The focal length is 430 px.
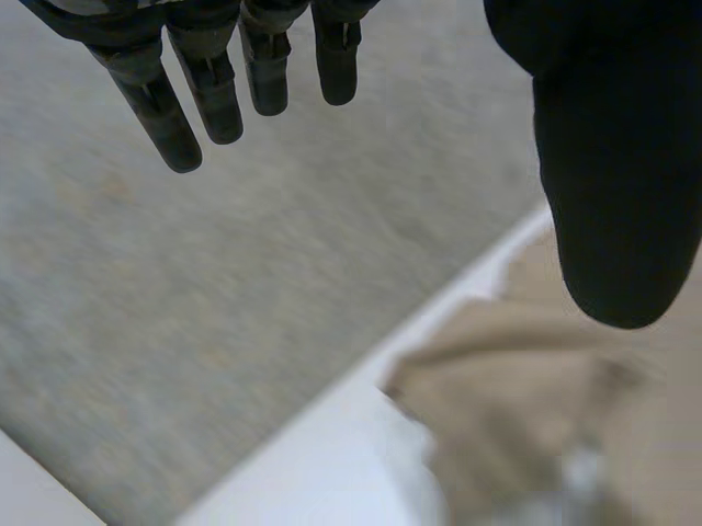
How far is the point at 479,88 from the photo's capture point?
0.648m

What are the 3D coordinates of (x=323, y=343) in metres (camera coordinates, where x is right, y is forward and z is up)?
(-0.043, 0.640, -0.114)

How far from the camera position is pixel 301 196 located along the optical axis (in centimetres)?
61.4

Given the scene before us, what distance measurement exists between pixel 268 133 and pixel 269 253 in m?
0.168

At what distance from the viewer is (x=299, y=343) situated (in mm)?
633

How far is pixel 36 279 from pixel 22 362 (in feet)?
0.370

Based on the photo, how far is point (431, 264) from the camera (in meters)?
0.661

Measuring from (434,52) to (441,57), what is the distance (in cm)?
1.3

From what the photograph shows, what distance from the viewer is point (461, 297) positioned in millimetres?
606

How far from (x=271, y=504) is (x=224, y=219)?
1.228 feet

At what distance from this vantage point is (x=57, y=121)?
0.548 meters

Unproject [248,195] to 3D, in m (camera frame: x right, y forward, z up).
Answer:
(-0.144, 0.600, 0.099)

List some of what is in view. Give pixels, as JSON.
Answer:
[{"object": "shorts", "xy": [527, 384]}]

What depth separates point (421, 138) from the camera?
0.639 meters

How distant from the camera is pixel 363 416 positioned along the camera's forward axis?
21.07 inches
